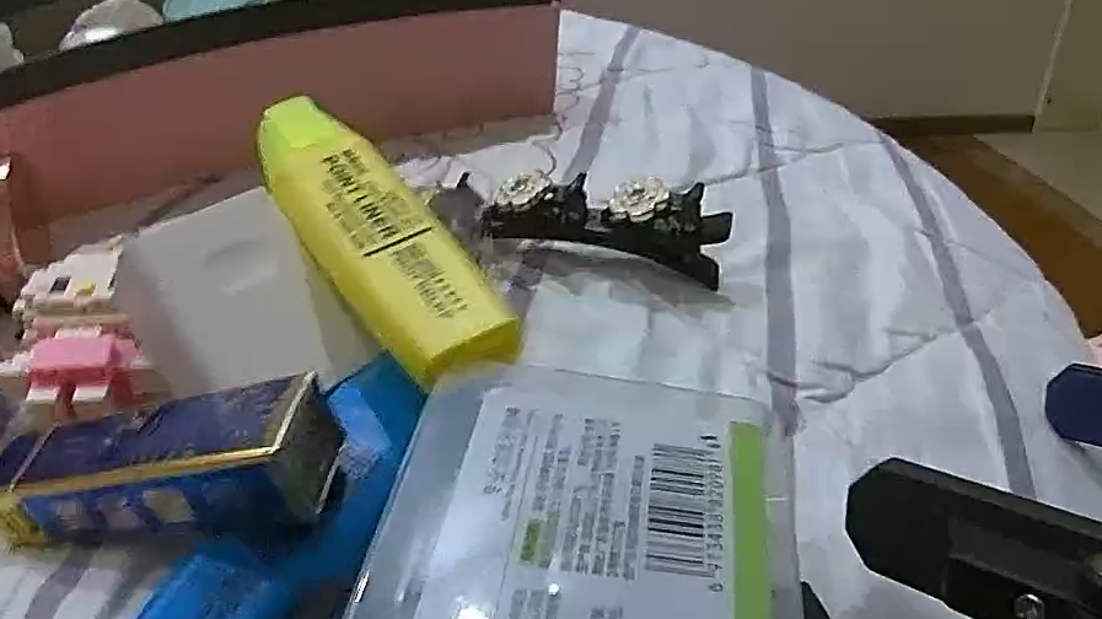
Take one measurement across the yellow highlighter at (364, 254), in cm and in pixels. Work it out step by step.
Real size ≈ 2.5 cm
Edges: (327, 284), (427, 204)
Size in the image = √((427 - 327)² + (284 - 204)²) = 128 px
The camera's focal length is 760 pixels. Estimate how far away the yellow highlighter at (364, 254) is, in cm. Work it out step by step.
Depth = focal length · real size / size in the image = 760 · 2.5 / 128 = 14.8 cm
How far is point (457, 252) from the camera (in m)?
0.14
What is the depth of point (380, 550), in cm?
9.5
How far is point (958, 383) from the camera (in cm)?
17.1
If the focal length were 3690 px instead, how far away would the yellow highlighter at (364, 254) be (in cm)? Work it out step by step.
Depth = focal length · real size / size in the image = 3690 · 2.5 / 128 = 72.1 cm
